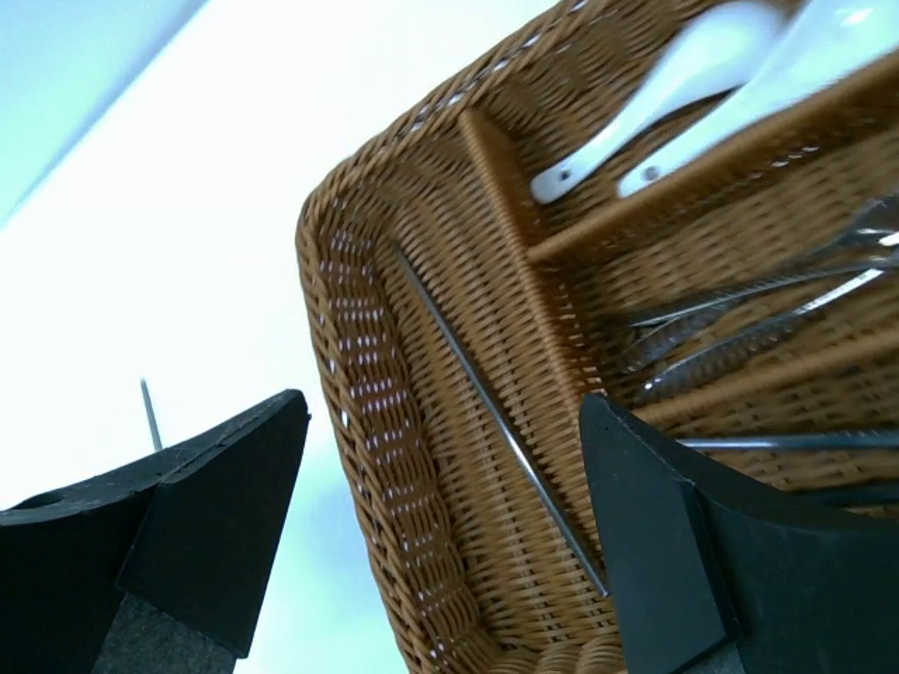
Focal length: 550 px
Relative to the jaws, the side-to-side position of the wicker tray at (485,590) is 19 millimetres to the right.
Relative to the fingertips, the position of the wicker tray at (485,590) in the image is lower.
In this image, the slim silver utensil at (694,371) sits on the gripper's right.
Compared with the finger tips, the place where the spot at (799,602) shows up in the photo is lower.
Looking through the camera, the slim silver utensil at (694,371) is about 255 millimetres away.
